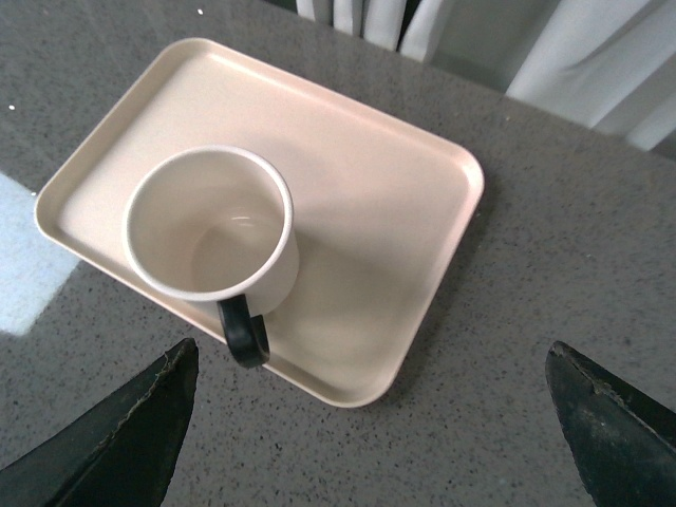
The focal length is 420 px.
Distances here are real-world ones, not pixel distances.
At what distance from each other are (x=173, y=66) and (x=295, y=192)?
0.574ft

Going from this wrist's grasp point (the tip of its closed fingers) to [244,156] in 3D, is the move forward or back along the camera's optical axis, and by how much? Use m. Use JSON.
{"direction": "forward", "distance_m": 0.145}

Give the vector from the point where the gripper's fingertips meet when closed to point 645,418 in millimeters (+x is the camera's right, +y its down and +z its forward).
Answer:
(46, 6, -28)

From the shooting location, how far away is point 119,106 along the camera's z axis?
35.6cm

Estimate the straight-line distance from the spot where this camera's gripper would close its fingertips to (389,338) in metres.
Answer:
0.20

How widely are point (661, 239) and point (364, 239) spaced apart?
0.747 feet

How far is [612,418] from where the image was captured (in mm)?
79

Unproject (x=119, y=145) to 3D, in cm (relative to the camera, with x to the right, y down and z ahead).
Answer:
(-18.5, -9.6, 35.3)

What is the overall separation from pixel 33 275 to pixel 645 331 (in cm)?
44.9

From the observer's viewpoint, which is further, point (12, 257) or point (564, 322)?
point (12, 257)

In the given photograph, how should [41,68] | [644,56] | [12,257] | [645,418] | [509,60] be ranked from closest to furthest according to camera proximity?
[645,418]
[644,56]
[12,257]
[509,60]
[41,68]

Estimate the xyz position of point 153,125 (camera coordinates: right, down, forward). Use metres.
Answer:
(-0.159, -0.115, 0.360)

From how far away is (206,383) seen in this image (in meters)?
0.28

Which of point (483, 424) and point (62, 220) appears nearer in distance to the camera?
point (483, 424)

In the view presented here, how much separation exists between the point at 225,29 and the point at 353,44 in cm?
12.5

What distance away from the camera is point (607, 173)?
1.116ft

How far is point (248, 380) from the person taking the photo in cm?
28.5

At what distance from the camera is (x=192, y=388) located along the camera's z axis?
0.10m

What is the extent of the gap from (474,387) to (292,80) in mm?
288

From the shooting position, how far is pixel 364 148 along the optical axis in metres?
0.35

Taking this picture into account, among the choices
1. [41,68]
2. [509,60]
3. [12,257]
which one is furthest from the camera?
[41,68]

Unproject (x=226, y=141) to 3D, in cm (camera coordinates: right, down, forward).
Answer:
(-9.4, -9.9, 35.4)

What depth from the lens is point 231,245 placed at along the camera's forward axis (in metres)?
0.32

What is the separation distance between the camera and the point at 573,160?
0.34 meters

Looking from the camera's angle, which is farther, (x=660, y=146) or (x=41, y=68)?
(x=41, y=68)

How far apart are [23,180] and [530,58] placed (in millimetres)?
425

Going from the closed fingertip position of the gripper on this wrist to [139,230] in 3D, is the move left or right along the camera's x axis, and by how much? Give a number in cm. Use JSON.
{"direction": "left", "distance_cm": 11.9}
